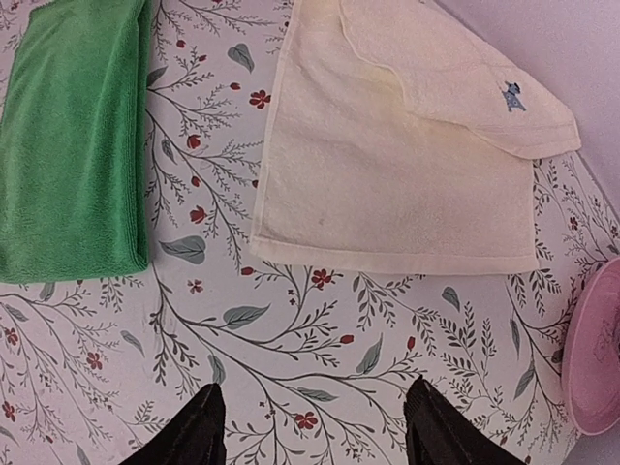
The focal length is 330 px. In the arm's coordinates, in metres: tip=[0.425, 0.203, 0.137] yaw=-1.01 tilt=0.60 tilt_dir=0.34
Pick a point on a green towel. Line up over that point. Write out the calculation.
Green towel: at (72, 145)
Going straight down, the gripper lands at: (288, 333)
Offset right in the image ≈ -0.165 m
Offset up in the image ≈ 0.134 m
Image right, in the arm's axes = (cos(yaw), sin(yaw)) = (cos(-1.01), sin(-1.01)) = (0.532, -0.847)
Image up, in the arm's axes = (-sin(yaw), cos(yaw)) = (0.847, 0.532)
Move = offset right × image right + offset up × image up = -0.165 × (0.532, -0.847) + 0.134 × (0.847, 0.532) = (0.026, 0.211) m
Goal = tip + move = (0.425, 0.203) + (0.026, 0.211) = (0.451, 0.414) m
Distance to move = √(0.026² + 0.211²) = 0.213 m
Lined up before moving (within 0.02 m)? 0.213 ≥ 0.02, so no
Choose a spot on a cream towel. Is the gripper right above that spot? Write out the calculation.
Cream towel: at (387, 184)
Going straight down, the gripper lands at: (288, 333)
Offset right in the image ≈ 0.076 m
Offset up in the image ≈ 0.106 m
Image right, in the arm's axes = (cos(yaw), sin(yaw)) = (cos(-1.01), sin(-1.01)) = (0.532, -0.847)
Image up, in the arm's axes = (-sin(yaw), cos(yaw)) = (0.847, 0.532)
Move = offset right × image right + offset up × image up = 0.076 × (0.532, -0.847) + 0.106 × (0.847, 0.532) = (0.130, -0.008) m
Goal = tip + move = (0.425, 0.203) + (0.130, -0.008) = (0.555, 0.195) m
Distance to move = √(0.130² + (-0.008)²) = 0.130 m
Lined up (within 0.02 m)? 0.130 ≥ 0.02, so no
